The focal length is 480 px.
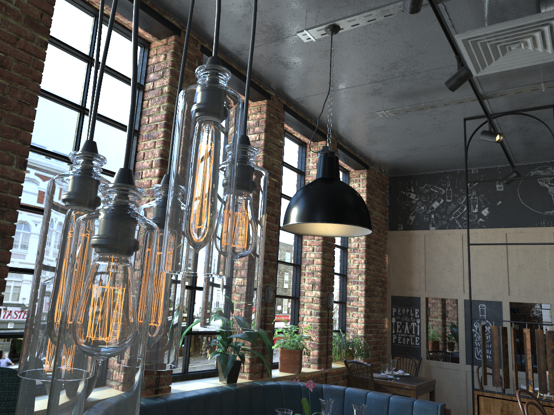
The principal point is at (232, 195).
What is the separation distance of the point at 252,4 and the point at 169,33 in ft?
2.01

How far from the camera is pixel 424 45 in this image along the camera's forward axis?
3.45m

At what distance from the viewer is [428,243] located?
20.6 ft

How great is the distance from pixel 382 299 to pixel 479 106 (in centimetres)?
293

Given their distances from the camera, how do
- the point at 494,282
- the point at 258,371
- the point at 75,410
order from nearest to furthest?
the point at 75,410 → the point at 258,371 → the point at 494,282

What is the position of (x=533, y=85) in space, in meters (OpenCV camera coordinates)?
(2.29, -0.84, 3.63)

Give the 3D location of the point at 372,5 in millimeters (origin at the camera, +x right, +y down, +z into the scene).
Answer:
(896, -1212, 3045)

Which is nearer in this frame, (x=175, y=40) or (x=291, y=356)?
(x=175, y=40)

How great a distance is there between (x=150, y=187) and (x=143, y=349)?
2766 mm

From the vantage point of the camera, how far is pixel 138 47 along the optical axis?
3.43 meters

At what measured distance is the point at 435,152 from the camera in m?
5.67

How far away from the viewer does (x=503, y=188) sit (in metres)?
5.92

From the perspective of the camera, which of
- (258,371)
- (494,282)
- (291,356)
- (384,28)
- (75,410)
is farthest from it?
(494,282)

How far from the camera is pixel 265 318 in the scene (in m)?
4.00

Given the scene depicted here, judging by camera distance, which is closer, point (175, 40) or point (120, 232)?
point (120, 232)

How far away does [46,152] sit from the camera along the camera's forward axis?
2745mm

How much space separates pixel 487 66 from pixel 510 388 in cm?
428

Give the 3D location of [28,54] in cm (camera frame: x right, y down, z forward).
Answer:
(-104, -71, 242)

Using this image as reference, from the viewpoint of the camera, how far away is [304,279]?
5.02 m

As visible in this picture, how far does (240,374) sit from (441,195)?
397 cm

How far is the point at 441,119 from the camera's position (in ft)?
15.5

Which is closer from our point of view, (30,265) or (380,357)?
(30,265)

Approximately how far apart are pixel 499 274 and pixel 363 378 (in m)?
2.28
